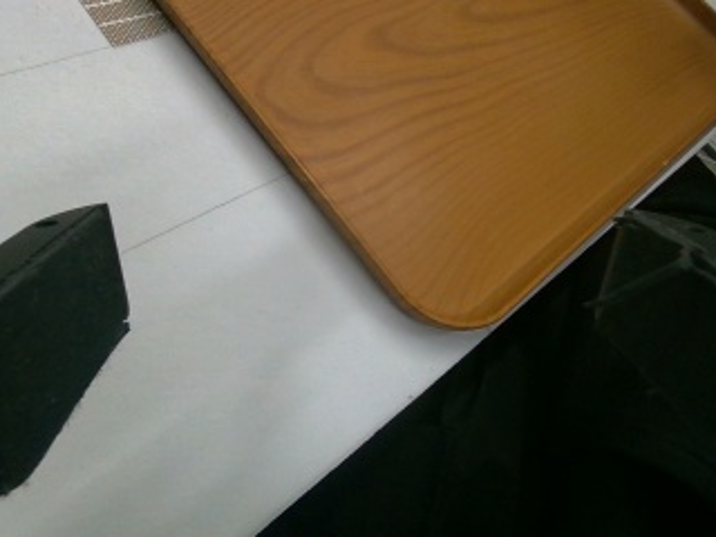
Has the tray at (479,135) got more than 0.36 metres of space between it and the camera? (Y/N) N
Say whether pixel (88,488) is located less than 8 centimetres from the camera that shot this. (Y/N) N
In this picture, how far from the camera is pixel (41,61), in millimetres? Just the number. 194
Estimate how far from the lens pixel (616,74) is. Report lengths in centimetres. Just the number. 32.3
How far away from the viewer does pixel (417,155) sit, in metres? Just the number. 0.237
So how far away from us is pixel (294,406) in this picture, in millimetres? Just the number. 171
